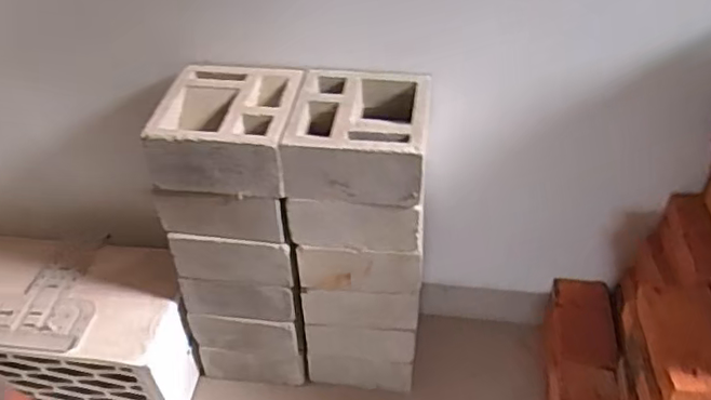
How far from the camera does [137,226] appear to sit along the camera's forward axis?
1.220 m

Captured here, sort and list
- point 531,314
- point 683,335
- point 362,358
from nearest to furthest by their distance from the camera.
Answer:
point 683,335, point 362,358, point 531,314

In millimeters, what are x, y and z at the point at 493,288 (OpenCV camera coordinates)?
(276, 177, 1296)

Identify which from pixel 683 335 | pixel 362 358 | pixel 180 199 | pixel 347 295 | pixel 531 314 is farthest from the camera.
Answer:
pixel 531 314

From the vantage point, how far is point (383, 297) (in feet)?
3.444

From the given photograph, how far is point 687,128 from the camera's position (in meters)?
1.011

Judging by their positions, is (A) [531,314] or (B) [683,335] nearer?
(B) [683,335]

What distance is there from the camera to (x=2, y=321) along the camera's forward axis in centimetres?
110.1

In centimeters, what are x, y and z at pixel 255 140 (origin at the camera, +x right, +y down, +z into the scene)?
(-13.6, -8.1, 87.7)

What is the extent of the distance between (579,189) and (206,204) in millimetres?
662

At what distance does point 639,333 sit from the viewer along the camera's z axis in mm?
905

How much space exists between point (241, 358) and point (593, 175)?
2.356 ft

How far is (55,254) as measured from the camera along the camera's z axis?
123.0cm

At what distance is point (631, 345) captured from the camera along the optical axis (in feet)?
3.016

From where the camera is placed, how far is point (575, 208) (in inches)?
46.78

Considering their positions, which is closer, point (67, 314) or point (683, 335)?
point (683, 335)

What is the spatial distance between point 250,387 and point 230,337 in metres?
0.130

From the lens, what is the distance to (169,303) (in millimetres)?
1124

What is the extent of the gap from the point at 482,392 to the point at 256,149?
0.659 meters

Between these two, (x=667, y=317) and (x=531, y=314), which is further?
(x=531, y=314)

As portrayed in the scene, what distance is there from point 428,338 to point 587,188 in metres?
0.426

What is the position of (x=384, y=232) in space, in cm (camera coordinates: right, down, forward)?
(4.2, 4.8, 94.9)

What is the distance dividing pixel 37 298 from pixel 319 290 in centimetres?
50.3
